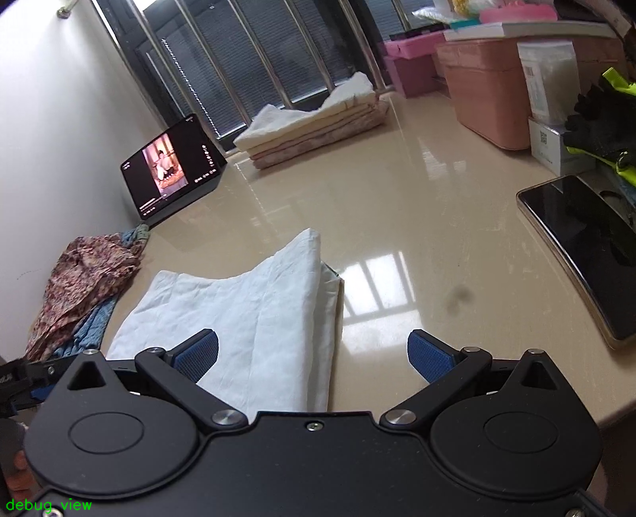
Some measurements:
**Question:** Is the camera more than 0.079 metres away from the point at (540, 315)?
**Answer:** Yes

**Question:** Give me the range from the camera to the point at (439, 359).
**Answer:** 0.096 metres

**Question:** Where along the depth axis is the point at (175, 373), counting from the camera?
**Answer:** 0.071 metres

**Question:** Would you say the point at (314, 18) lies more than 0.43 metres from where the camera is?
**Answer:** Yes

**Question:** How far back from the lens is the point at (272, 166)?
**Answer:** 0.562 metres

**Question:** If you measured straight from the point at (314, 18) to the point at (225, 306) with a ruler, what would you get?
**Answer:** 0.805 metres

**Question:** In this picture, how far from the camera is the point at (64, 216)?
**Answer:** 0.540 metres

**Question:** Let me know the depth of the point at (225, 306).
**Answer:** 0.254 metres

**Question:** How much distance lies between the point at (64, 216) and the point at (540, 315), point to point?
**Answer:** 0.877 metres

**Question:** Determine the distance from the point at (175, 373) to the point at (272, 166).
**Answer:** 0.537 metres

